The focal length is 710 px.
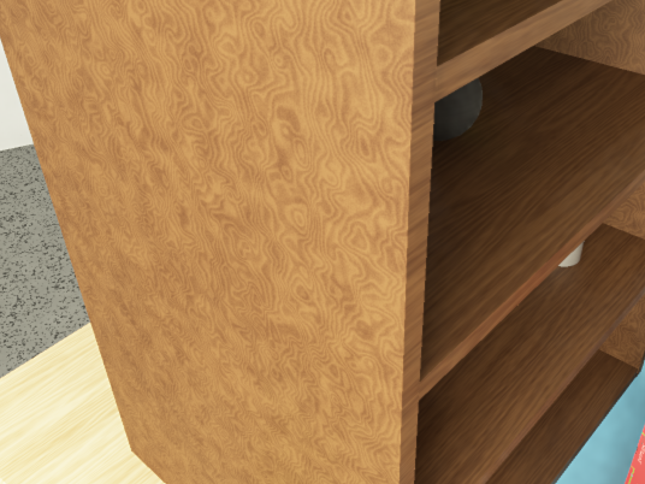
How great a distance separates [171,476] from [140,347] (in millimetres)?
158

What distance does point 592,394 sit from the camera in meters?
0.680

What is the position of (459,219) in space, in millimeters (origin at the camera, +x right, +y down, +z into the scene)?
(79, -13, 412)

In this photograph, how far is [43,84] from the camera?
418 millimetres

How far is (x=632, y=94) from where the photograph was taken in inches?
20.98

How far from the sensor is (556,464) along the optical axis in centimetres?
62.0

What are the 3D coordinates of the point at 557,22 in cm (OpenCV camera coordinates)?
(9.3, -8.7, 27.7)

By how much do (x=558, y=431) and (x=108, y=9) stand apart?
52.8 cm

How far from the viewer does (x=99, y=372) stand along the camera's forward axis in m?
0.750

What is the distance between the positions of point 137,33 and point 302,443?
0.760ft

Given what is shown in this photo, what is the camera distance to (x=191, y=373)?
0.468 meters

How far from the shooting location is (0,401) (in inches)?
28.52

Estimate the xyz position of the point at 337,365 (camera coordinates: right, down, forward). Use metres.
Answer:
(0.007, 0.057, 0.332)

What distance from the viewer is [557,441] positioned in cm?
63.9

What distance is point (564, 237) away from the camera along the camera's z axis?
1.293ft

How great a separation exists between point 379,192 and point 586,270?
1.320ft
